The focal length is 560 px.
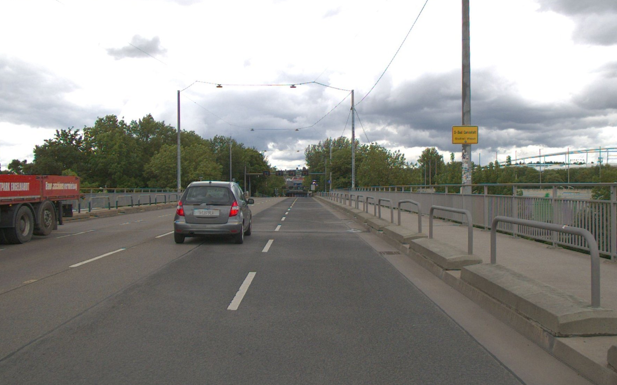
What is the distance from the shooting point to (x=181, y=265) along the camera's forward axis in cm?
1053

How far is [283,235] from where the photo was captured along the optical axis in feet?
55.8

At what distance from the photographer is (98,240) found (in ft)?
50.8

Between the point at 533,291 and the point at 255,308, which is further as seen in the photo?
the point at 255,308

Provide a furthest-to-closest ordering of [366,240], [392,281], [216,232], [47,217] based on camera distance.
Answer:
[47,217]
[366,240]
[216,232]
[392,281]

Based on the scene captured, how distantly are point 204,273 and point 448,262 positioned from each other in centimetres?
410

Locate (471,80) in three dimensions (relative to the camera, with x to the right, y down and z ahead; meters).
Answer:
(5.75, -3.74, 19.64)

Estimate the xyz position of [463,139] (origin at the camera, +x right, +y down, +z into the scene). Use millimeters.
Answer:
(5440, -1796, 19626)

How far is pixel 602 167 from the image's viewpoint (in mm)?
61952

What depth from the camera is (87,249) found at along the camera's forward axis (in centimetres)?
1313

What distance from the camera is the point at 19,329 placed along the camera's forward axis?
585cm

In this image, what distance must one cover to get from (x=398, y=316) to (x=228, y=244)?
8057 millimetres

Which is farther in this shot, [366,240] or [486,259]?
[366,240]

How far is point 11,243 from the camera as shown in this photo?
15217 millimetres

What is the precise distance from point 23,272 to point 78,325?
177 inches

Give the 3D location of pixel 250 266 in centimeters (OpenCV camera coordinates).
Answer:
(-107, 131, 1043)

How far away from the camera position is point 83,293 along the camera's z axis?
7.76 meters

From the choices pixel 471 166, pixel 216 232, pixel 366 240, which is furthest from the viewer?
pixel 471 166

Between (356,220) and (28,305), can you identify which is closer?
(28,305)

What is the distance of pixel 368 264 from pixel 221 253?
338 cm

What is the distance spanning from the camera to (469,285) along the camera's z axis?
8029mm

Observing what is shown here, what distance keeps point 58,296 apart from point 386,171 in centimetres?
5561

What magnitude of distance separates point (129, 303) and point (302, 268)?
12.6 ft
